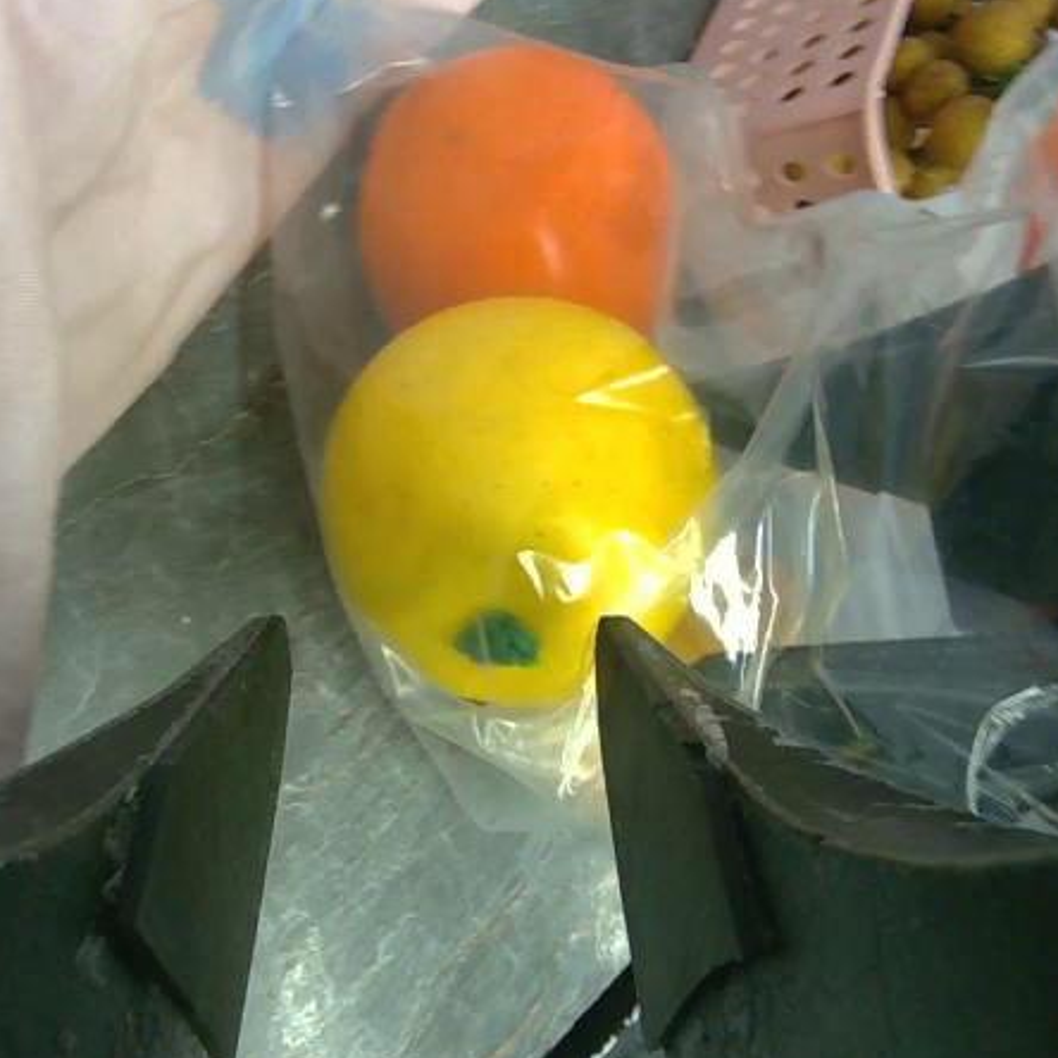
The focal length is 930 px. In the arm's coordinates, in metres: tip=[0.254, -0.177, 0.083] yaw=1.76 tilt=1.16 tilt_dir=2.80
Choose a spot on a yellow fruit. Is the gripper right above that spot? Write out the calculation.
Yellow fruit: pixel (520, 456)
Spot straight below the gripper: (187, 616)
Error right in the image ≈ 0.011 m
Error up in the image ≈ 0.029 m
Image right, in the arm's axes = (cos(yaw), sin(yaw)) = (cos(1.76), sin(1.76)) = (-0.188, 0.982)
Image up, in the arm's axes = (-sin(yaw), cos(yaw)) = (-0.982, -0.188)
Move = error right · image right + error up · image up = 0.011 · (-0.188, 0.982) + 0.029 · (-0.982, -0.188) = (-0.031, 0.005) m
Target = tip + move = (0.254, -0.177) + (-0.031, 0.005) = (0.223, -0.172) m
Distance to move = √((-0.031)² + 0.005²) = 0.031 m
Lined up (within 0.02 m)? 0.031 ≥ 0.02, so no
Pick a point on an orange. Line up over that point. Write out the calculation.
Orange: pixel (520, 177)
Spot straight below the gripper: (187, 616)
Error right in the image ≈ 0.042 m
Error up in the image ≈ 0.090 m
Image right, in the arm's axes = (cos(yaw), sin(yaw)) = (cos(1.76), sin(1.76)) = (-0.188, 0.982)
Image up, in the arm's axes = (-sin(yaw), cos(yaw)) = (-0.982, -0.188)
Move = error right · image right + error up · image up = 0.042 · (-0.188, 0.982) + 0.090 · (-0.982, -0.188) = (-0.096, 0.024) m
Target = tip + move = (0.254, -0.177) + (-0.096, 0.024) = (0.158, -0.153) m
Distance to move = √((-0.096)² + 0.024²) = 0.099 m
Lined up to begin with (within 0.02 m)? 0.099 ≥ 0.02, so no
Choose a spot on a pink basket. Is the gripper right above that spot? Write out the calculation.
Pink basket: pixel (806, 27)
Spot straight below the gripper: (187, 616)
Error right in the image ≈ 0.200 m
Error up in the image ≈ 0.189 m
Image right, in the arm's axes = (cos(yaw), sin(yaw)) = (cos(1.76), sin(1.76)) = (-0.188, 0.982)
Image up, in the arm's axes = (-sin(yaw), cos(yaw)) = (-0.982, -0.188)
Move = error right · image right + error up · image up = 0.200 · (-0.188, 0.982) + 0.189 · (-0.982, -0.188) = (-0.223, 0.161) m
Target = tip + move = (0.254, -0.177) + (-0.223, 0.161) = (0.031, -0.016) m
Distance to move = √((-0.223)² + 0.161²) = 0.275 m
Lined up (within 0.02 m)? 0.275 ≥ 0.02, so no
